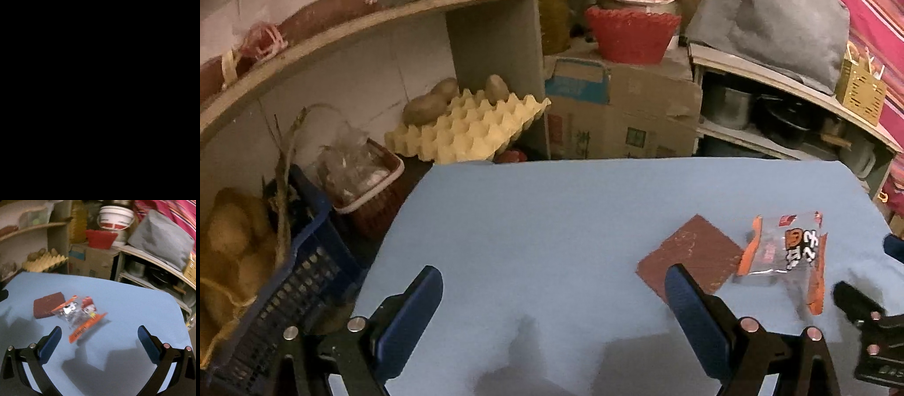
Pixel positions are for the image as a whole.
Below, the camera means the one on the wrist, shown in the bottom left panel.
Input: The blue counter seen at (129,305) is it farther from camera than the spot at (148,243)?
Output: No.
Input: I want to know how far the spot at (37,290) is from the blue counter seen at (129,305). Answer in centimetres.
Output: Estimated: 27.9 centimetres.
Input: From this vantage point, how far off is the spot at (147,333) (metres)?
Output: The spot at (147,333) sits about 0.081 metres away.
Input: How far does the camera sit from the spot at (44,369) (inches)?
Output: Somewhere near 4.2 inches.
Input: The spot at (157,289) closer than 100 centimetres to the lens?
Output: Yes.
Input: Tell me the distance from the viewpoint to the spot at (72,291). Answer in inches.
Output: It's roughly 10.0 inches from the lens.
